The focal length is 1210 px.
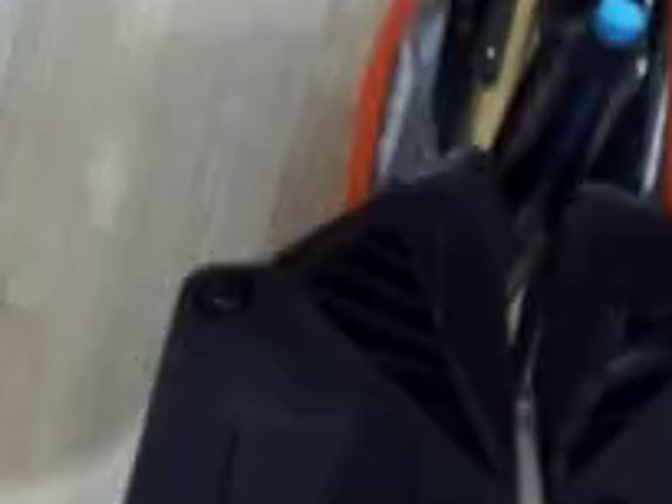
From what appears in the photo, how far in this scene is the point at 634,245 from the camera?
0.170 m

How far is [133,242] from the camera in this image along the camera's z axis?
1.256 ft

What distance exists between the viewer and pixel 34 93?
38.4 cm

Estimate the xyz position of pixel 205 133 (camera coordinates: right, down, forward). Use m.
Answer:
(-0.039, -0.037, 0.375)

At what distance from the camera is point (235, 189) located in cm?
37.5

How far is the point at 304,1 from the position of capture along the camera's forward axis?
0.365 metres

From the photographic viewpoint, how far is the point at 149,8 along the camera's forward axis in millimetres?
374

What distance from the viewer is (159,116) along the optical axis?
377mm

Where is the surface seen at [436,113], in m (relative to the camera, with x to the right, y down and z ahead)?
(0.020, -0.028, 0.243)

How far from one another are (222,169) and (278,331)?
0.223 m

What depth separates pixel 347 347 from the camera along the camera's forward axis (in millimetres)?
153

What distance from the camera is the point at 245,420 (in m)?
0.142

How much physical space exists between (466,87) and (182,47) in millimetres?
151

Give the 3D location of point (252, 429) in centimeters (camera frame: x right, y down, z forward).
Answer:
(-0.9, 2.0, 14.1)
